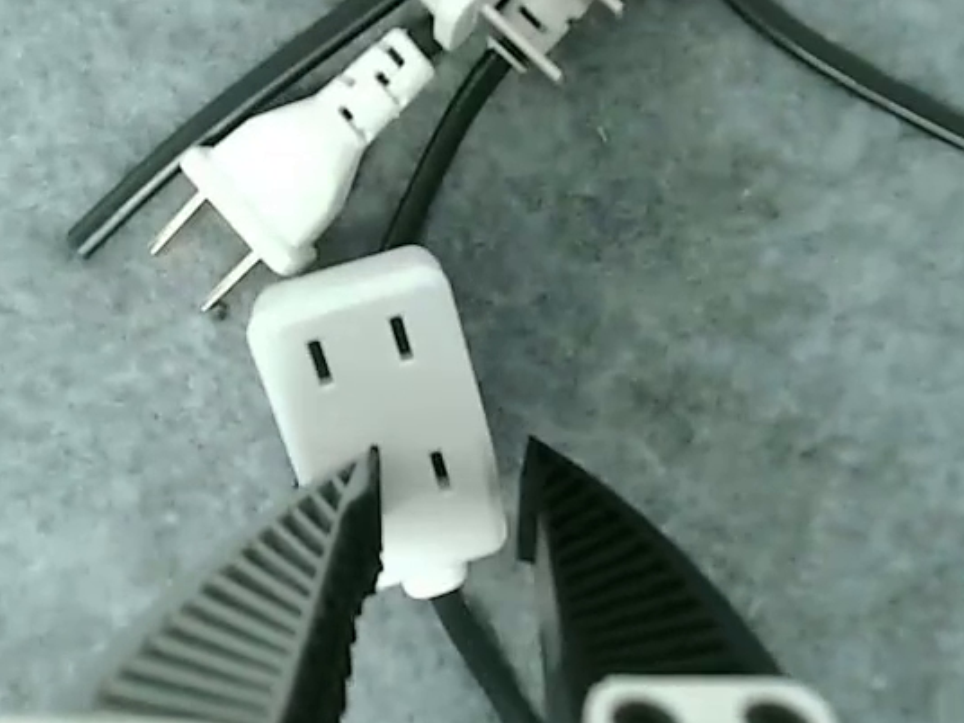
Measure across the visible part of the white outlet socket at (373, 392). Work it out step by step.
Physical size ~ 5.2 cm
Endpoints: (334, 267), (436, 595)
Apparent size = sqrt((436 - 334)**2 + (595 - 267)**2) = 343 px
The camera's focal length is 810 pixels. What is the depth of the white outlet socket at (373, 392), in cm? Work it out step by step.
Distance from the camera = focal length * physical size / apparent size = 810 * 5.2 / 343 = 12.3 cm
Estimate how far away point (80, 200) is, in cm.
13.1
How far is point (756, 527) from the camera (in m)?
0.14
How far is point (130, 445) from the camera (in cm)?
13.8
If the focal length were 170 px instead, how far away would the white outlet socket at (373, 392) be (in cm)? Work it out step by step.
Distance from the camera = focal length * physical size / apparent size = 170 * 5.2 / 343 = 2.6 cm
